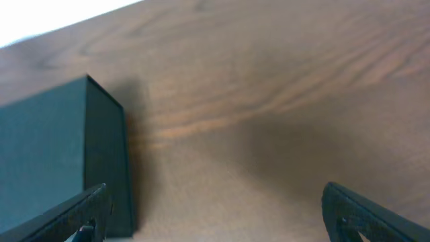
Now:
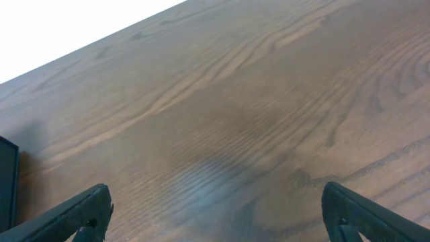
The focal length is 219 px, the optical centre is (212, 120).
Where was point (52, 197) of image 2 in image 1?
[165, 179]
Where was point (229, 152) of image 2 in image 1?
[370, 194]
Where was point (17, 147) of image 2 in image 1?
[122, 108]
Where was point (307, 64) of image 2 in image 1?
out of view
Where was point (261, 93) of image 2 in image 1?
[418, 126]
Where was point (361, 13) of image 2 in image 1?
out of view
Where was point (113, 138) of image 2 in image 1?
[227, 130]
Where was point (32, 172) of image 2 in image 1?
[140, 142]
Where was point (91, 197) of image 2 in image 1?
on the gripper
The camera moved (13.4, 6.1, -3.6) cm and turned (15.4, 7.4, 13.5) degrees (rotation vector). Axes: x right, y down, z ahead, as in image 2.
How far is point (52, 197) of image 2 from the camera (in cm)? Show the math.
Same point in image 1: (165, 179)
Lens distortion: small
Corrected for the turn = (165, 179) rotated by (-15.4, -7.4, -13.5) degrees = (152, 267)
Shift in x = 152 - 52 = 100 px
Pixels from centre = 152 - 212 = -60 px
Depth = (focal length × move right - pixels from centre × move ahead) / shift = (219 × 13.4 - (-60) × (-3.6)) / 100 = (2934.6 - 216) / 100 = 2718.6 / 100 = 27.2 cm
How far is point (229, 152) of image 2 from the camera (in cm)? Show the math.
Same point in image 1: (370, 194)
Lens distortion: small
Corrected for the turn = (370, 194) rotated by (-15.4, -7.4, -13.5) degrees = (364, 218)
Shift in x = 364 - 229 = 135 px
Pixels from centre = 364 - 212 = 152 px
Depth = (focal length × move right - pixels from centre × move ahead) / shift = (219 × 13.4 - 152 × (-3.6)) / 135 = (2934.6 - (-547.2)) / 135 = 3481.8 / 135 = 25.8 cm
